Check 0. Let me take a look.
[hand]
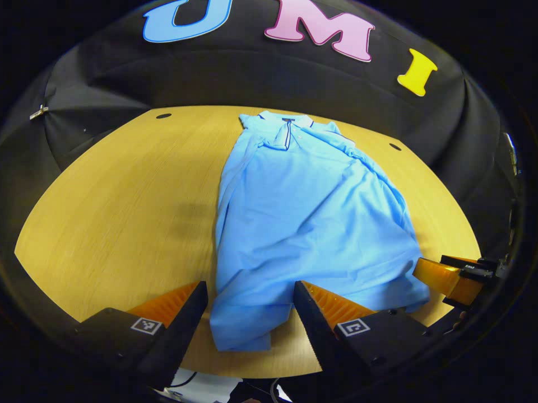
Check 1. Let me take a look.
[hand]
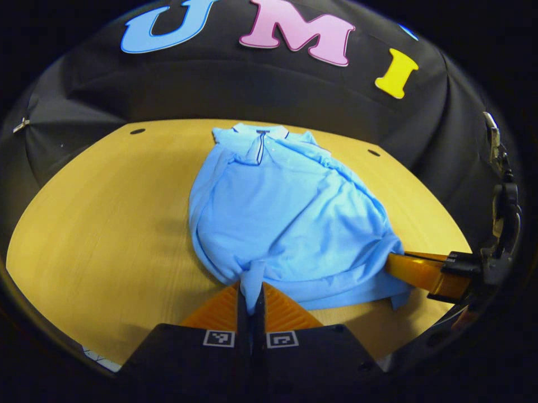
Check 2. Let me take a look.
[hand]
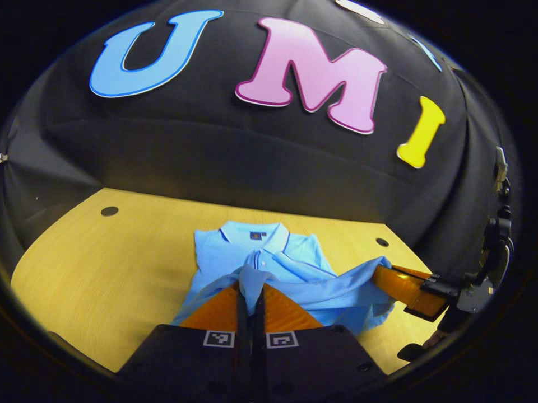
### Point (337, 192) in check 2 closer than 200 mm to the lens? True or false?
false

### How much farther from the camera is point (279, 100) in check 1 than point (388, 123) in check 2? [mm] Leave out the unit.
145

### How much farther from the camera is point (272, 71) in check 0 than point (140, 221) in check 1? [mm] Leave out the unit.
246

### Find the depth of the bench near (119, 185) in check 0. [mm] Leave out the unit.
215

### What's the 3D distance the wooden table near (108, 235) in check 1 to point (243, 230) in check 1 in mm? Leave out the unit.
176

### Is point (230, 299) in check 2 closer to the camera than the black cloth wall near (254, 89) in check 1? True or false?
true

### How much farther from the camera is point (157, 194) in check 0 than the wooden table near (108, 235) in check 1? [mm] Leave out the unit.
59

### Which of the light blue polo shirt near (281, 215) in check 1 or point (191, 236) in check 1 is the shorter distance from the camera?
point (191, 236) in check 1

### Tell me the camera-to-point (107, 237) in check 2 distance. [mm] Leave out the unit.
256

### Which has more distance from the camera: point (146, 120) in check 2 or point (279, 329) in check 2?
point (146, 120) in check 2

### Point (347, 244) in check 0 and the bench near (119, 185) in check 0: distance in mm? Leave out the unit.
339

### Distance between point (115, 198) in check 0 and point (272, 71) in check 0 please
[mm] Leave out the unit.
569

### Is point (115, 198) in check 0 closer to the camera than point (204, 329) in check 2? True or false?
false

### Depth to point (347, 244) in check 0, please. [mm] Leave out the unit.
188

